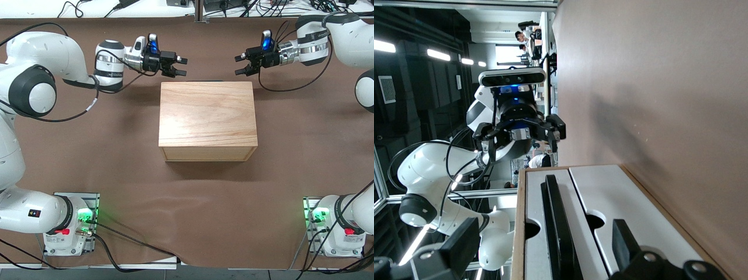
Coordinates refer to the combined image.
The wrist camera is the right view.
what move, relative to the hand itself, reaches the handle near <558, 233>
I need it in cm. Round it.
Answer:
1 to the right, then 3 down, then 5 forward
